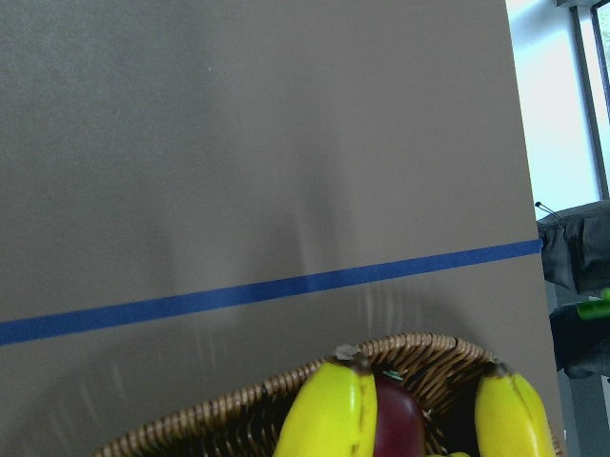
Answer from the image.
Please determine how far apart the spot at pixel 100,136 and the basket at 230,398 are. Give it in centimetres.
Approximately 13.8 centimeters.
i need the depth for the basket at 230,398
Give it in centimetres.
Approximately 18.6 centimeters.
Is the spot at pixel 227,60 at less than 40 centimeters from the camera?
Yes.
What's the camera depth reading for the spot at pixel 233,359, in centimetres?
Approximately 23.0 centimeters.
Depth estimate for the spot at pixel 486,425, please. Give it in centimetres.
Approximately 22.1 centimeters.
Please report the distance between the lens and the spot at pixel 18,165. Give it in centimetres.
Approximately 19.9 centimeters.
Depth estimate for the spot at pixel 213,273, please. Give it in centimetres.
Approximately 23.0 centimeters.
